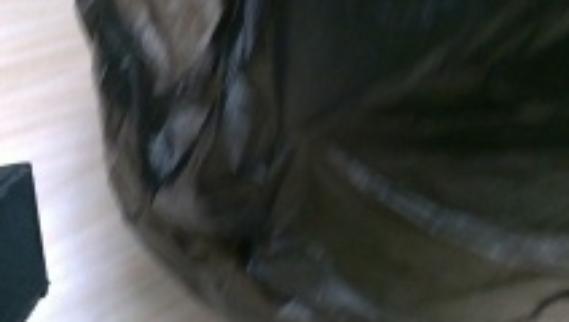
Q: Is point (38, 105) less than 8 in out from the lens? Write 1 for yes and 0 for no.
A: 0
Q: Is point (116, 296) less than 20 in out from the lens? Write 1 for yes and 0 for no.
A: 1
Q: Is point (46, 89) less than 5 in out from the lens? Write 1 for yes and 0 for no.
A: 0
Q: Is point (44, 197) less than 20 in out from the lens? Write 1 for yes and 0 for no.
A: 1
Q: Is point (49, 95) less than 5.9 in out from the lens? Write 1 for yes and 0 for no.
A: 0
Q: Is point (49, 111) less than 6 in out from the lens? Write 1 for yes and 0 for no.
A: 0
